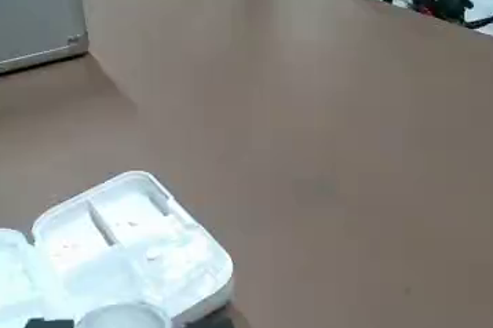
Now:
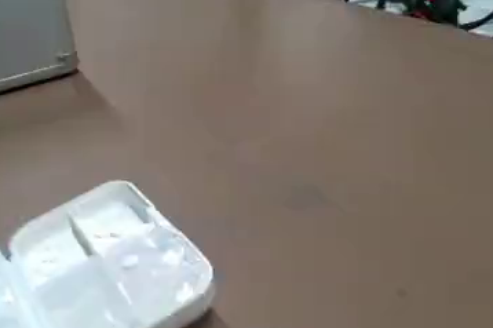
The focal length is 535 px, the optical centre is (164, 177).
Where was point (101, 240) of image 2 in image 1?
[120, 228]
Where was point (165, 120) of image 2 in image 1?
[177, 108]
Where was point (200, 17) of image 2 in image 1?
[208, 1]
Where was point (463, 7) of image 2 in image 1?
[470, 5]
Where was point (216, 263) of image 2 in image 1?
[236, 256]
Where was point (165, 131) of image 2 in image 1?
[178, 120]
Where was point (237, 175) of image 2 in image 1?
[249, 168]
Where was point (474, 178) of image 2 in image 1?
[477, 181]
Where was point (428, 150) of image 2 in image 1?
[434, 151]
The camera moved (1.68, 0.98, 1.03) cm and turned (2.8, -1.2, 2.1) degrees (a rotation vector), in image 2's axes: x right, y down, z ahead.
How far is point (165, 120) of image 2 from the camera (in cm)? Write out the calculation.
Same point in image 1: (177, 108)
Lens distortion: small
Without the rotation = (177, 108) rotated by (-2.8, 1.2, -2.1) degrees = (186, 134)
Disparity in x = 186 - 165 = 21 px
Pixels from centre = 186 - 164 = 22 px
Depth = (focal length * move right - pixels from centre * move ahead) / disparity = (535 * 1.68 - 22 * 1.03) / 21 = (898.8 - 22.66) / 21 = 876.14 / 21 = 41.7 cm
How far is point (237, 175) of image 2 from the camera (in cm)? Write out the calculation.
Same point in image 1: (249, 168)
Lens distortion: small
Without the rotation = (249, 168) rotated by (-2.8, 1.2, -2.1) degrees = (261, 191)
Disparity in x = 261 - 237 = 24 px
Pixels from centre = 261 - 164 = 97 px
Depth = (focal length * move right - pixels from centre * move ahead) / disparity = (535 * 1.68 - 97 * 1.03) / 24 = (898.8 - 99.91) / 24 = 798.89 / 24 = 33.3 cm
